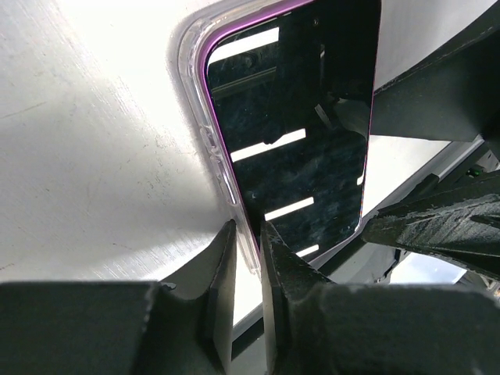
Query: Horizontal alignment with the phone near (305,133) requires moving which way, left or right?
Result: Right.
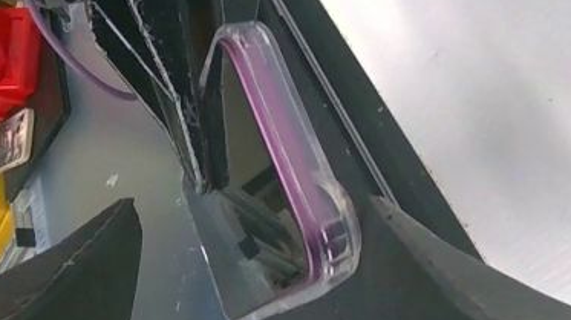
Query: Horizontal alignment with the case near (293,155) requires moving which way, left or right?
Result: Right.
